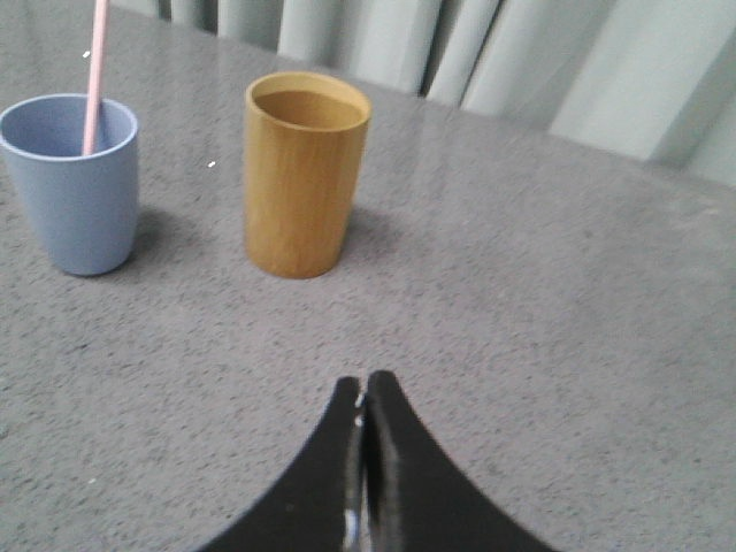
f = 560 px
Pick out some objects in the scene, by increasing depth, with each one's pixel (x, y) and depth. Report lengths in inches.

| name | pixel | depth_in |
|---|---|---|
| orange cup | [305, 135] | 13.6 |
| light blue cup | [83, 211] | 13.8 |
| pink straw | [98, 50] | 14.0 |
| white curtain | [642, 79] | 25.2 |

